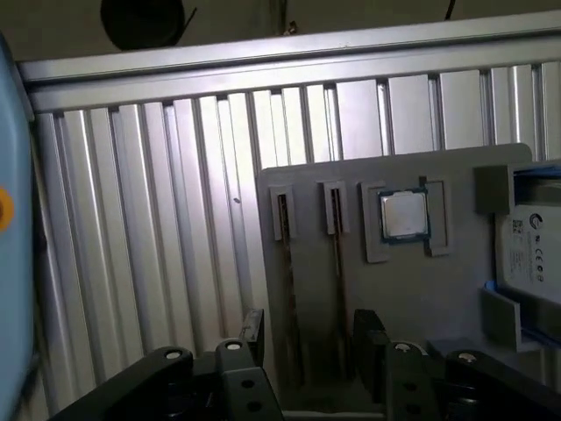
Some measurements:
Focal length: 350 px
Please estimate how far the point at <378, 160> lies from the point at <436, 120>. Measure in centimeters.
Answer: 5.7 centimetres.
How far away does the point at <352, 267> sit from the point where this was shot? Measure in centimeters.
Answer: 25.7 centimetres.
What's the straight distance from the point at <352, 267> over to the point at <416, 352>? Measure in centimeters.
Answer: 15.4 centimetres.
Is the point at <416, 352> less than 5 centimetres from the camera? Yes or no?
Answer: No.
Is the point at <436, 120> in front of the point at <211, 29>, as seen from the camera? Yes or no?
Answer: Yes.
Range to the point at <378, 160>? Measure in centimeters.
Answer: 25.2 centimetres.
